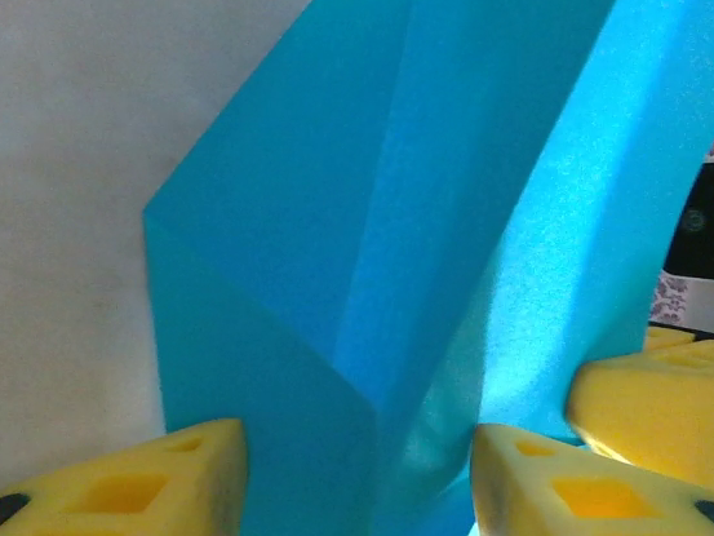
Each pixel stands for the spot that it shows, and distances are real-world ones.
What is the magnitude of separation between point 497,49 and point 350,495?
2.88 inches

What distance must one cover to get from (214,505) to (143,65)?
0.068m

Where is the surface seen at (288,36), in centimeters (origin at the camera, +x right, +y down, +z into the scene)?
(-1.2, -4.2, 9.2)

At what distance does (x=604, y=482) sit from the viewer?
0.232 feet

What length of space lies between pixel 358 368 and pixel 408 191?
1.12 inches

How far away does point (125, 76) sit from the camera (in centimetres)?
7.6

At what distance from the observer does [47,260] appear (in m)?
0.072

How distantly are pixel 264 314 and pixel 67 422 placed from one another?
3.6 cm

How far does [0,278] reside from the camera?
0.068m

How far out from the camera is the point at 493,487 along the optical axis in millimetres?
81

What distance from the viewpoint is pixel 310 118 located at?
0.084 metres

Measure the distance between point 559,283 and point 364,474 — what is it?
0.161ft

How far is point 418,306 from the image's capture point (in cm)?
7.7

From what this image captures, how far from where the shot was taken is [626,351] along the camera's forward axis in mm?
134

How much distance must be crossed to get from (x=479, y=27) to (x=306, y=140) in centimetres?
3.3

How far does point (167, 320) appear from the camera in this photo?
8.5cm

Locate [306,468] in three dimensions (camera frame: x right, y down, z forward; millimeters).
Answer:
(-8, 32, 82)

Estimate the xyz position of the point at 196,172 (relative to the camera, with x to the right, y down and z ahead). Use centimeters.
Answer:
(-2.6, -1.6, 8.3)
